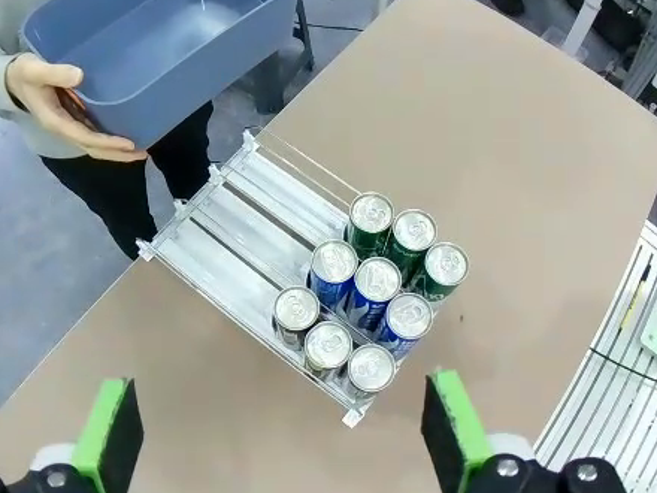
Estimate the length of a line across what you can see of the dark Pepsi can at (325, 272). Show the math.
True span ~ 4.6 cm
Edge pixels: (311, 269), (351, 279)
Span in the image = sqrt((351 - 311)**2 + (279 - 269)**2) = 41 px
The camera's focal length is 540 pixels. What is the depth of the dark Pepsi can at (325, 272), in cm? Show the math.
Distance = focal length * true span / span in the image = 540 * 4.6 / 41 = 60.6 cm
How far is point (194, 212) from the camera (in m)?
0.766
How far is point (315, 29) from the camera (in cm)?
207.9
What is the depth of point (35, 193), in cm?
182.0
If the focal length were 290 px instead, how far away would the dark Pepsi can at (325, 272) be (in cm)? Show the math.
Distance = focal length * true span / span in the image = 290 * 4.6 / 41 = 32.5 cm
